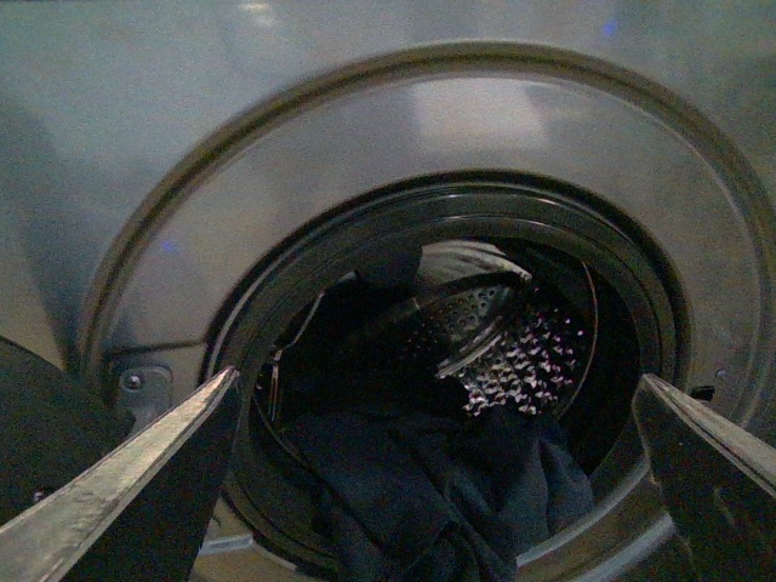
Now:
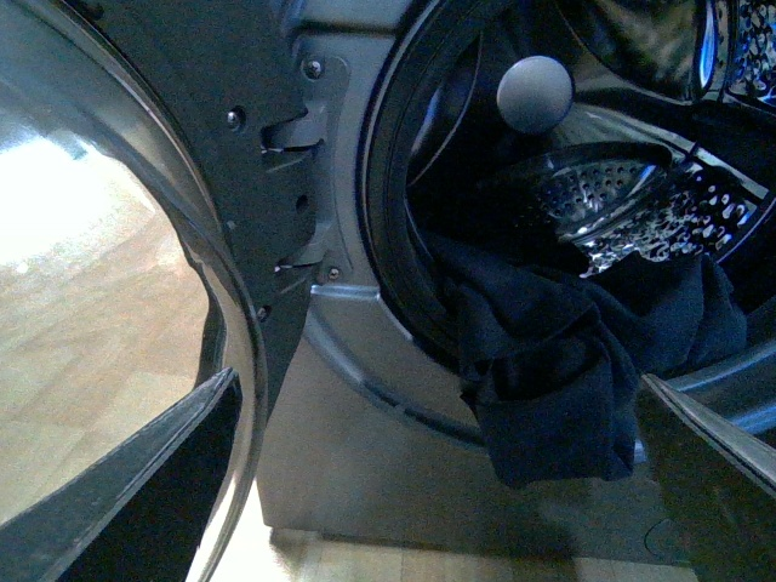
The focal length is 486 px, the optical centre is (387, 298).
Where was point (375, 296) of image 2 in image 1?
[248, 542]
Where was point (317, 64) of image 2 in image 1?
[136, 378]
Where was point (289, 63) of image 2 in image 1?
[99, 409]
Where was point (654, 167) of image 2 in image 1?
[509, 288]
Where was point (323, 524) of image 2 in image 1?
out of view
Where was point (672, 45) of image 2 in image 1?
hidden
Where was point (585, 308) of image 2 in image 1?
[444, 522]
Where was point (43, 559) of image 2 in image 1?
on the gripper
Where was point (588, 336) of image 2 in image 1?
[456, 539]
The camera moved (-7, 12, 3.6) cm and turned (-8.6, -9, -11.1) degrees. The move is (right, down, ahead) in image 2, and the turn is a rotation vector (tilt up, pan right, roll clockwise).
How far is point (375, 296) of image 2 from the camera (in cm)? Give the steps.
In image 1: (248, 542)
Lens distortion: small
Corrected for the turn = (248, 542) rotated by (8.6, 9, 11.1) degrees = (299, 429)
Parallax in y = 429 - 296 = 133 px
Pixels from centre = 429 - 298 = 131 px
Depth = (focal length * move down - pixels from centre * move ahead) / parallax = (486 * 12 - 131 * 3.6) / 133 = (5832 - 471.6) / 133 = 5360.4 / 133 = 40.3 cm
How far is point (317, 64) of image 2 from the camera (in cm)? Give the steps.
In image 1: (136, 378)
Lens distortion: small
Corrected for the turn = (136, 378) rotated by (8.6, 9, 11.1) degrees = (224, 263)
Parallax in y = 263 - 64 = 199 px
Pixels from centre = 263 - 298 = -35 px
Depth = (focal length * move down - pixels from centre * move ahead) / parallax = (486 * 12 - (-35) * 3.6) / 199 = (5832 - (-126)) / 199 = 5958 / 199 = 29.9 cm
